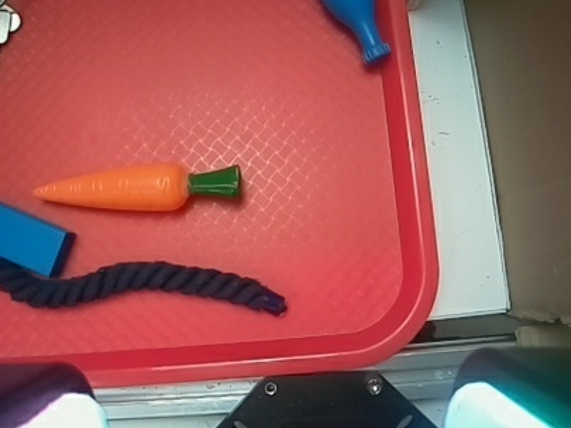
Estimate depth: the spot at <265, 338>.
Looking through the camera, the spot at <265, 338> is about 27.8 centimetres away.
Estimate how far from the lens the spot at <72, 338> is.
The distance between the lens and the spot at <72, 338> is 27.6 centimetres.
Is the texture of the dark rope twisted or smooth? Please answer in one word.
Twisted
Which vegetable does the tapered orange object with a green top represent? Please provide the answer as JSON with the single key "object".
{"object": "carrot"}
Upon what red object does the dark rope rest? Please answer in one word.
Tray
